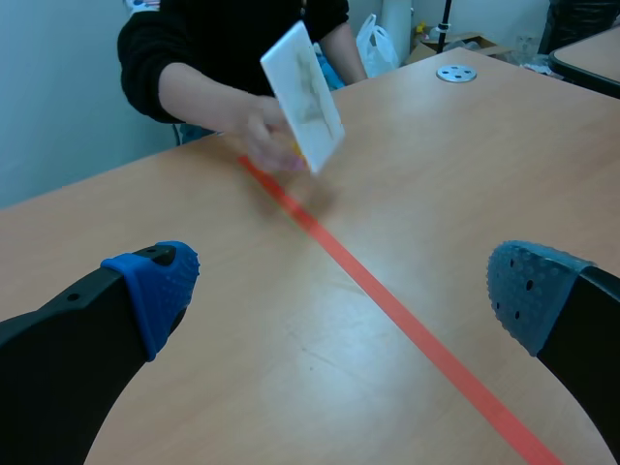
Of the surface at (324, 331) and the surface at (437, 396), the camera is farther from the surface at (324, 331).
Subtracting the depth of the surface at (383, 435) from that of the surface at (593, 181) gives 0.198 m.
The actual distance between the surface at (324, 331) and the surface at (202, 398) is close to 0.123 m.
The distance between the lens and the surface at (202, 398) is 0.328 m.
